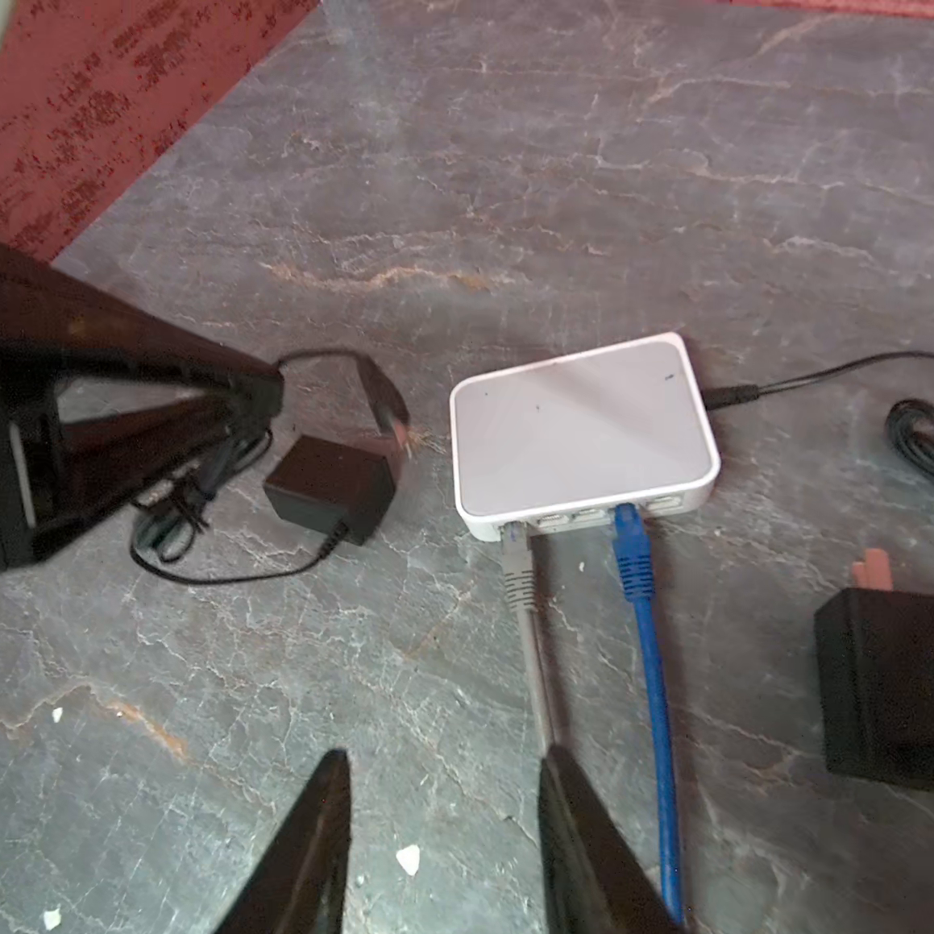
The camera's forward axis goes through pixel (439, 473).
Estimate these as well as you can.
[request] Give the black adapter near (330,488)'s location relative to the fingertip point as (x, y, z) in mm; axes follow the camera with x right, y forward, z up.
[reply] [-47, 155, 42]
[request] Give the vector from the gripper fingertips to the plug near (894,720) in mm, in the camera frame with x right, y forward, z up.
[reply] [127, 55, -14]
